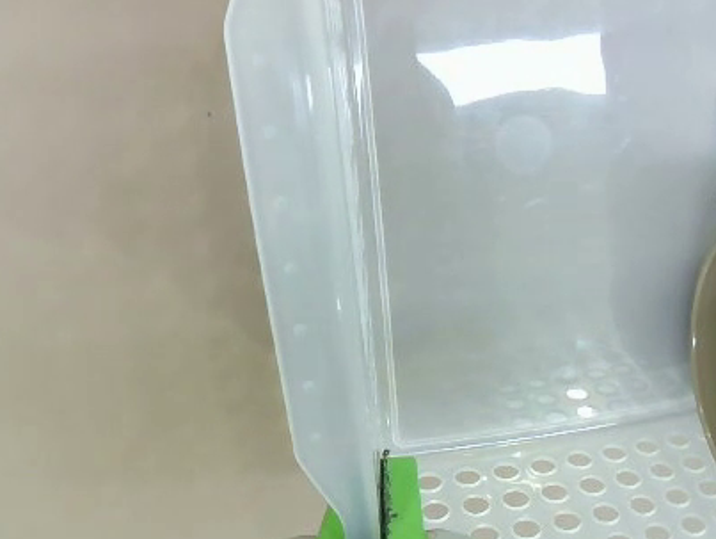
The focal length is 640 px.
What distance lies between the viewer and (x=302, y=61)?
0.086m

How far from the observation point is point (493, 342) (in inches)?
7.44

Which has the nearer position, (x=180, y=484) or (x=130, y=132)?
(x=130, y=132)

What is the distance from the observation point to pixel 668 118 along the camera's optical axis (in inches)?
6.52

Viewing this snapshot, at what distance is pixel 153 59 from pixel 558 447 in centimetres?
16.9

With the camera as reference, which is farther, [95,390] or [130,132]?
[95,390]

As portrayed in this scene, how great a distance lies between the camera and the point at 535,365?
193 millimetres

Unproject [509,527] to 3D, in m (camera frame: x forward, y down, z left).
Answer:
(0.178, 0.076, -0.045)

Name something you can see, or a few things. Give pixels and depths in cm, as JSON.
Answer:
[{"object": "basket", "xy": [317, 189], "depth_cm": 9.0}]

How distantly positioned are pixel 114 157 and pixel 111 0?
41 millimetres

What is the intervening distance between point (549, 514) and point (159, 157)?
0.503ft

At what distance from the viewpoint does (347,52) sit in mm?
153

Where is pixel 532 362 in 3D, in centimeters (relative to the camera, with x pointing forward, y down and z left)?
(19.3, 2.8, -5.4)

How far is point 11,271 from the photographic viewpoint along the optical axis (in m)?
0.172

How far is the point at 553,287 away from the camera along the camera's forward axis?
7.22 inches

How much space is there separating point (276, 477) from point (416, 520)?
0.101 metres

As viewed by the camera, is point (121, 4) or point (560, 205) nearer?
point (121, 4)

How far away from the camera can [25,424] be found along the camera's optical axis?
0.632 feet
